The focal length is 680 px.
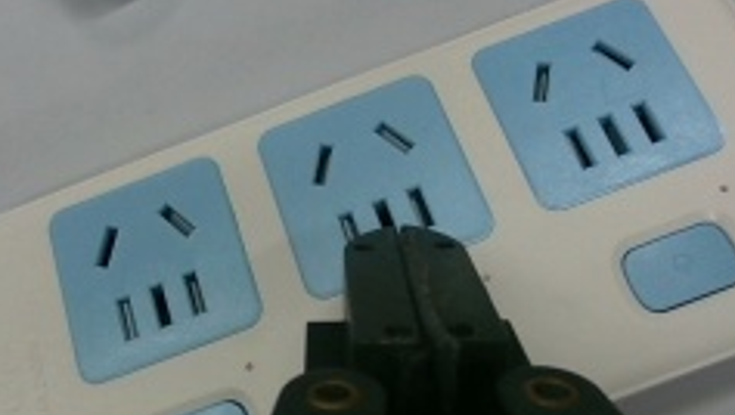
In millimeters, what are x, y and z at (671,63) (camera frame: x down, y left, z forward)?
(-26, -54, 124)

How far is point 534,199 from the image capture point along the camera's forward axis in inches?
4.60

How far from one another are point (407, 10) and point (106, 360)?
0.109 meters

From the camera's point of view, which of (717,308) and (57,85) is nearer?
(717,308)

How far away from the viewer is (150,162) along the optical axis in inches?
5.01

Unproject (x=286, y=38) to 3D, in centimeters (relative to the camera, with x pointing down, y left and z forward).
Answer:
(-4.2, 2.0, 17.0)

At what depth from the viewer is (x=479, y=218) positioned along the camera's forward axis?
116 millimetres

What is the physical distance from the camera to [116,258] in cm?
12.0

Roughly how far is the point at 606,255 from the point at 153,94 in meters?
0.114

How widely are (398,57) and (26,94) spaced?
0.096 m

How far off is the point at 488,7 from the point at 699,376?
0.315 feet

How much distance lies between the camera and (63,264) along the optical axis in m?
0.121

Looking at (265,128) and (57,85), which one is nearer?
(265,128)

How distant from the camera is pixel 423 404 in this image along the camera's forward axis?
76 mm

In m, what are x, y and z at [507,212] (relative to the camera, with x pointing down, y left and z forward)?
(0.001, -0.024, 0.117)

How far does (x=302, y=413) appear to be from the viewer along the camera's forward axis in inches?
2.62

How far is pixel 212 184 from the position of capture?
4.86 inches

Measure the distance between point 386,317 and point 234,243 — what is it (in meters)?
0.048

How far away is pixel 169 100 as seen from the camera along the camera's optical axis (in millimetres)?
167

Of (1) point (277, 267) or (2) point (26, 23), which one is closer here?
(1) point (277, 267)

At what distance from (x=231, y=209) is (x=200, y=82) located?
5.9 centimetres
